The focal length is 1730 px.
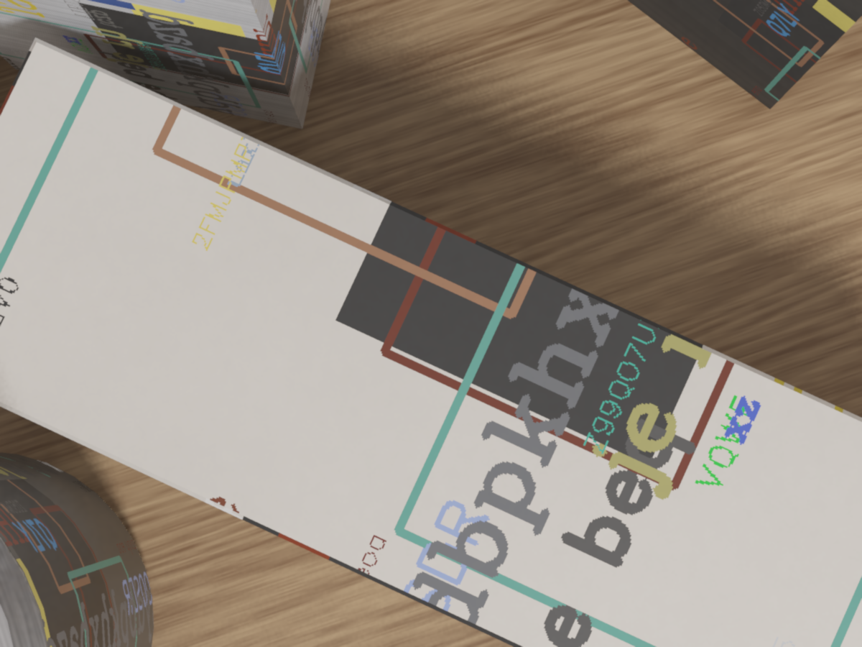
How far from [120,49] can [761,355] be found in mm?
153

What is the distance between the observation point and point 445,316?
0.314 meters

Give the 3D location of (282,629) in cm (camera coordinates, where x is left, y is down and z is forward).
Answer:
(3.2, 6.7, 37.7)

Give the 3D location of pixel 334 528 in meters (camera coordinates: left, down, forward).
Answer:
(0.017, 0.037, 0.311)

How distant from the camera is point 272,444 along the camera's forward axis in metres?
0.312

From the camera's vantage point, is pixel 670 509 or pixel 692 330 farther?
pixel 692 330

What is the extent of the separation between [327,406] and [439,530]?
1.19 inches

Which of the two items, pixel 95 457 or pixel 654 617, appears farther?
pixel 95 457

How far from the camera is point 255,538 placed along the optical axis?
1.241 ft

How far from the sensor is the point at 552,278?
31.5cm

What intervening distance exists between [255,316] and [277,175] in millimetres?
26

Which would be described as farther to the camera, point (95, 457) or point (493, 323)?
point (95, 457)

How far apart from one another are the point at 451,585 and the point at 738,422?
59mm

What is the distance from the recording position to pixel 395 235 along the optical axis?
31.5cm

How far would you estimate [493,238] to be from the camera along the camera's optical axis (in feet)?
1.257

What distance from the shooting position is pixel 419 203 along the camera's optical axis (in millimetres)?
384

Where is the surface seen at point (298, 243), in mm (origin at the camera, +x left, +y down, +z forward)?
(24, -15, 315)

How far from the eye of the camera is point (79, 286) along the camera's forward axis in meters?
0.314

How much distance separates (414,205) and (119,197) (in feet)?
0.283

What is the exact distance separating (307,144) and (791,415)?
130mm

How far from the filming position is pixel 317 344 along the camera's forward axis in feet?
1.029
